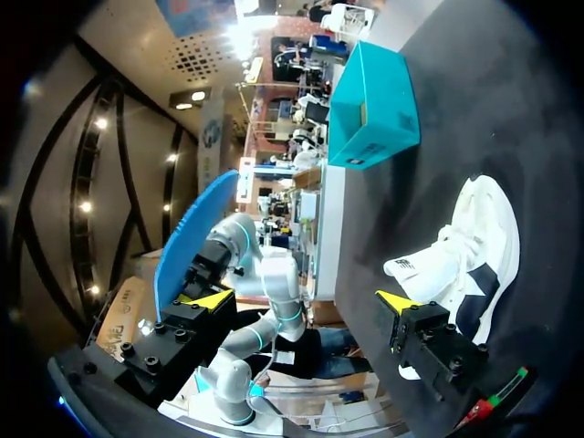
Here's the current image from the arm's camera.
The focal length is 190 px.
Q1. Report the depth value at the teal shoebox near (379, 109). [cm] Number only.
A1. 32.9

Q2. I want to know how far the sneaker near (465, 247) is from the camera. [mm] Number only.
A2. 156

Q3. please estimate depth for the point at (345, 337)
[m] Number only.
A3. 1.209

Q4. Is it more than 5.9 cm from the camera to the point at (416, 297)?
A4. yes

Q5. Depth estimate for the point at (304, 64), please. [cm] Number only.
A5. 425.8

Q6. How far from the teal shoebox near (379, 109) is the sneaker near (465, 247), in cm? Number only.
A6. 31.7

